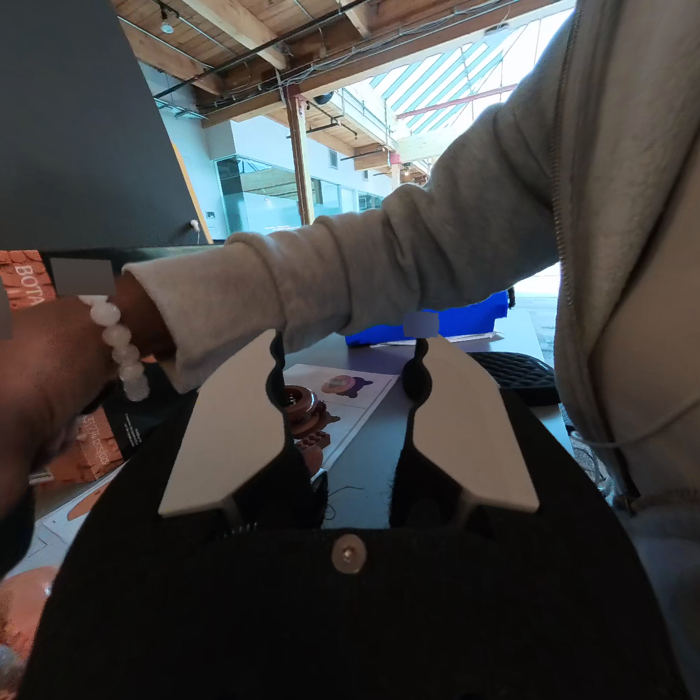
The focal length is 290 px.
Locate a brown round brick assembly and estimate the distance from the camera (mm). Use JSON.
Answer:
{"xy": [303, 401], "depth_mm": 308}

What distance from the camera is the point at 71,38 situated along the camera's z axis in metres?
0.36

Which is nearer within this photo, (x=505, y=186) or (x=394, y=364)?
(x=505, y=186)

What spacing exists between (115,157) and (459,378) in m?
0.51

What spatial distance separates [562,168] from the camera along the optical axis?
6.76 inches

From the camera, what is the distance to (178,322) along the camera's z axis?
0.15 m

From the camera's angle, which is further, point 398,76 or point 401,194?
point 398,76

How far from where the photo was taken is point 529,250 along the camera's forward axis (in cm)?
23.6

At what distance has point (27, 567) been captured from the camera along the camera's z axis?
184mm

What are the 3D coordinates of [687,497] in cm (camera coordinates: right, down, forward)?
(14.8, 6.5, 12.9)

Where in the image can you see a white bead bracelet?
[121, 348]

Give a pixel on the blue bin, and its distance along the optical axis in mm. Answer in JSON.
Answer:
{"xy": [469, 318], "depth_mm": 512}

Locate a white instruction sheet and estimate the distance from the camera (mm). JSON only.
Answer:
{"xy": [363, 401], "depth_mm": 350}

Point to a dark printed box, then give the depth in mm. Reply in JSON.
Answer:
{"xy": [113, 431], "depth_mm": 266}

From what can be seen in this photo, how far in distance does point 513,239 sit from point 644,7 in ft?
0.40

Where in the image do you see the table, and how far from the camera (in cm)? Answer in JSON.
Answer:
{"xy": [363, 488], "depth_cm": 22.6}

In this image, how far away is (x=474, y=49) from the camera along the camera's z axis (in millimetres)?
3989

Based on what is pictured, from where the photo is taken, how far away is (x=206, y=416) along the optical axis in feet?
0.27

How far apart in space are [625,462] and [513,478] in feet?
0.52

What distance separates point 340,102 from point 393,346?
5683 millimetres

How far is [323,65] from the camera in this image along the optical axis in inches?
143.49

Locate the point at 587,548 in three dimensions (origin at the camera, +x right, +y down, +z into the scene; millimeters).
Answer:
(43, 36, 53)

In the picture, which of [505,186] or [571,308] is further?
[505,186]
